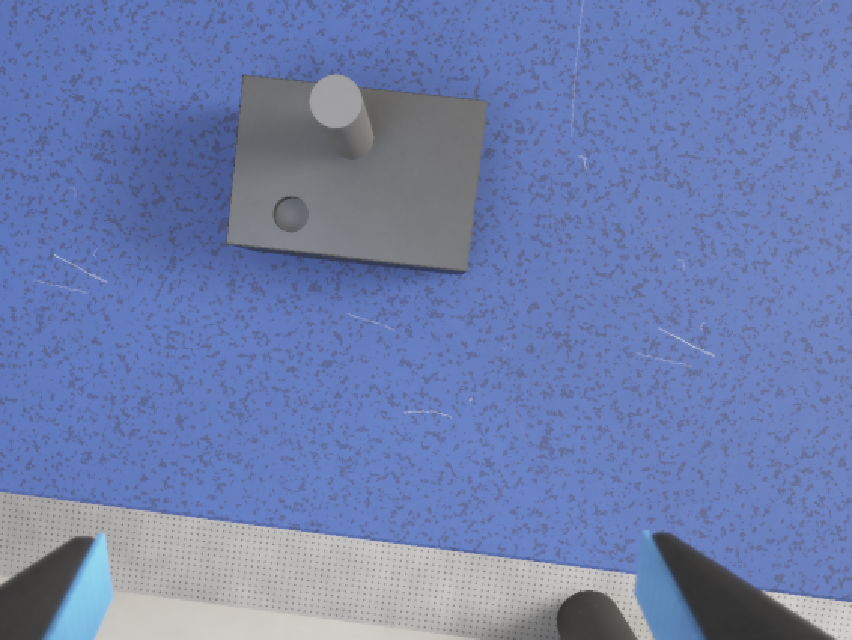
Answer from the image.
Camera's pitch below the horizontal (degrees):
89
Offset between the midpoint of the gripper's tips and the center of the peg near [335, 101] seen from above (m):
0.094
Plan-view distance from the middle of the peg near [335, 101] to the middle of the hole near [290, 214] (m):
0.037
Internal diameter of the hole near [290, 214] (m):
0.014
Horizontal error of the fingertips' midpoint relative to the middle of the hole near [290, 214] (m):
0.078
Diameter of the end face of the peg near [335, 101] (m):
0.016
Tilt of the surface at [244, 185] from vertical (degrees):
90
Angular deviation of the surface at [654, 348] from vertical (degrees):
90
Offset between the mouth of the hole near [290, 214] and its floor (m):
0.006
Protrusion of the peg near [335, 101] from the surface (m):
0.063
